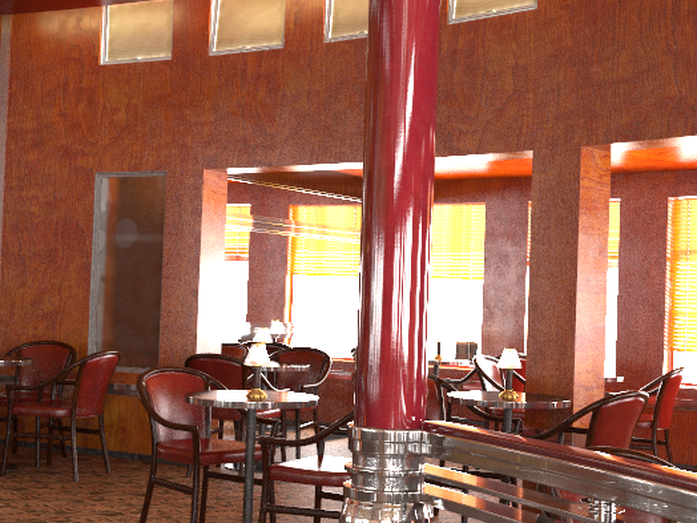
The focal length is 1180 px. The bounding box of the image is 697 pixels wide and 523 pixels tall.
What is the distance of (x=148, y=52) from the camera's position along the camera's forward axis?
28.1ft

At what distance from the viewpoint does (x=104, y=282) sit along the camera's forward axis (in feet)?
28.4

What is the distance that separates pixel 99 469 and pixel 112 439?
1.93 ft

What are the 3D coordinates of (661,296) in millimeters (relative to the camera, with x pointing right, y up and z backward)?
(2391, -264, -8932)

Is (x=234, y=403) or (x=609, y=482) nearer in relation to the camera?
(x=609, y=482)

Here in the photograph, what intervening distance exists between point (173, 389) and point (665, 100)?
2.89 metres

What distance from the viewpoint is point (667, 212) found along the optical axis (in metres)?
8.94

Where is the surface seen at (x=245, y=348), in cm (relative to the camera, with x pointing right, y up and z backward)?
(-77, -65, -887)

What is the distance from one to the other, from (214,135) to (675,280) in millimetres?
3657

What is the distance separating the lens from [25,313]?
8913 mm

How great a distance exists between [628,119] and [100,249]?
4263mm

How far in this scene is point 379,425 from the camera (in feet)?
10.7

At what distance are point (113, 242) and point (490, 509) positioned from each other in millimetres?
6042

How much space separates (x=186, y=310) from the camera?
8.21 metres

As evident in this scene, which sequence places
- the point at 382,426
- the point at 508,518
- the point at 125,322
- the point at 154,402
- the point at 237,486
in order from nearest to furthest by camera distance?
the point at 508,518 < the point at 382,426 < the point at 154,402 < the point at 237,486 < the point at 125,322

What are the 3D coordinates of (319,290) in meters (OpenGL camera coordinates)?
(-0.23, -0.24, -9.71)

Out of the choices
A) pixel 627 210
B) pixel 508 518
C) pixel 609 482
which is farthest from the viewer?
pixel 627 210

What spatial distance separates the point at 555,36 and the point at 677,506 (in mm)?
4419

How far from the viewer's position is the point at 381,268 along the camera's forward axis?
3270 millimetres

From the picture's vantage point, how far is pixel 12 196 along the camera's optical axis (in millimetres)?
9011

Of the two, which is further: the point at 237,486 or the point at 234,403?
the point at 237,486

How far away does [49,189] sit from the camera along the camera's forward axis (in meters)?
8.87

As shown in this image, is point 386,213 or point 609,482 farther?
point 386,213
